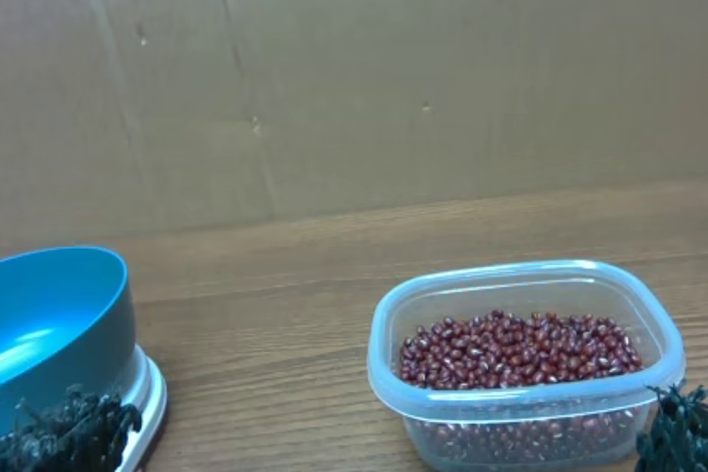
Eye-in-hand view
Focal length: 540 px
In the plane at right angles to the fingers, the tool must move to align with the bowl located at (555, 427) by 3.0 inches right and 4.8 inches down.
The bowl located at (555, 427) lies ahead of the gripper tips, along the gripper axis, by 4.7 inches.
